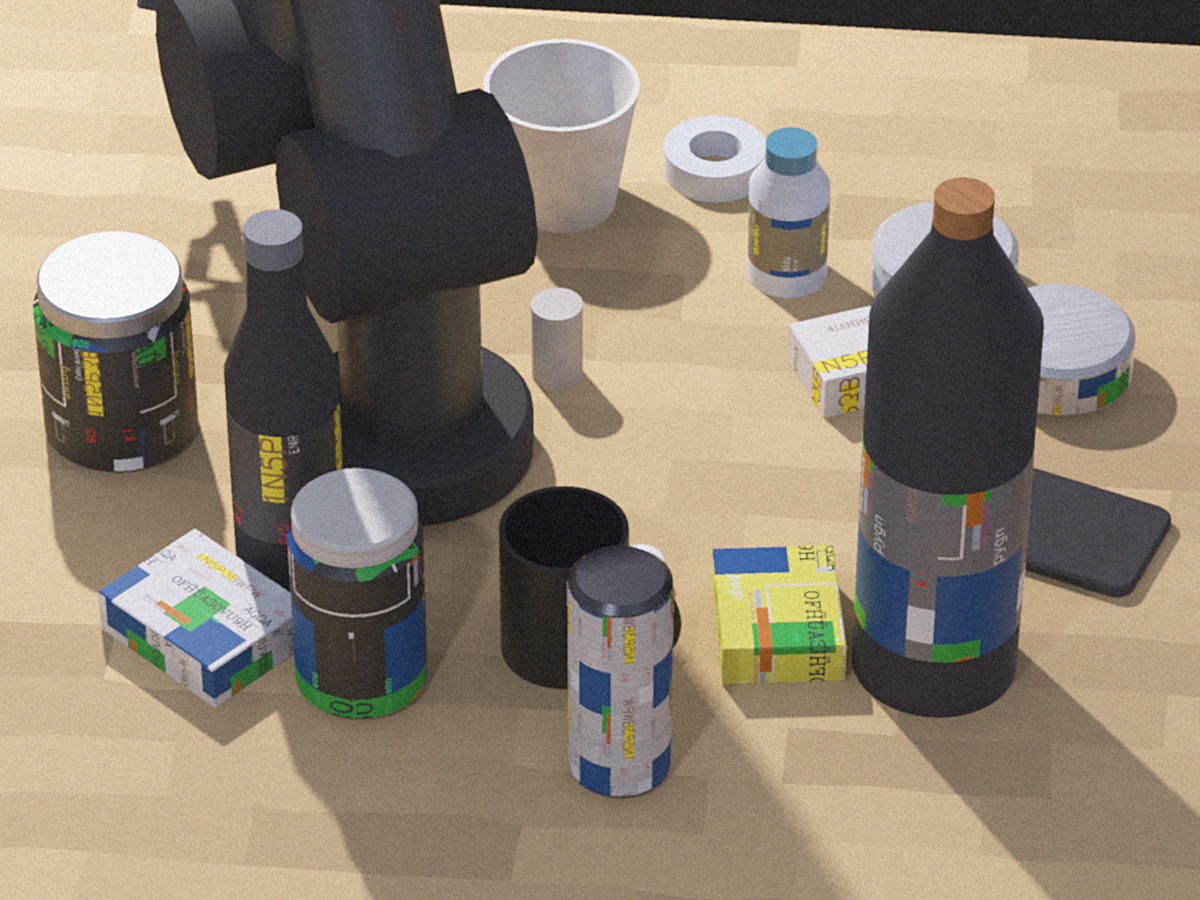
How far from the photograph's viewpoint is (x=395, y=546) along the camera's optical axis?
237.0cm

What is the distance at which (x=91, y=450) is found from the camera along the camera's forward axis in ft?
8.452

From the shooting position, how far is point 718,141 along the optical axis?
9.220 ft

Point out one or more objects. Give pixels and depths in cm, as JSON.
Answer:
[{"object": "jar", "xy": [357, 593], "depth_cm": 237.6}, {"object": "cup", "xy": [568, 125], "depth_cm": 278.9}]

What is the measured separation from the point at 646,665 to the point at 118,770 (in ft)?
0.950

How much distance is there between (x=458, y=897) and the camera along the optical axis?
7.683ft

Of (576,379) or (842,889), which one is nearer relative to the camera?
(842,889)

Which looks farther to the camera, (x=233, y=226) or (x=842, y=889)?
(x=233, y=226)

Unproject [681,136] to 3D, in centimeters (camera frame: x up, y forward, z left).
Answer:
(18.9, 280.0, -4.9)

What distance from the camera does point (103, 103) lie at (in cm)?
285.7

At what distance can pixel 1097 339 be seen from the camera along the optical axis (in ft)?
8.619

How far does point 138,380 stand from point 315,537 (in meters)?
0.225

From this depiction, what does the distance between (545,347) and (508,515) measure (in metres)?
0.211

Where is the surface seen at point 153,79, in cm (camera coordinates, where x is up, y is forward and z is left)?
(22.9, 287.7, 27.7)

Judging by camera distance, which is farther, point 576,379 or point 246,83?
point 576,379

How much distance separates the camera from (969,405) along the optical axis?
230.4 cm

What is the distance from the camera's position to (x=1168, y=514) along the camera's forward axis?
255.4cm

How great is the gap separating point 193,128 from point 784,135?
0.358 m
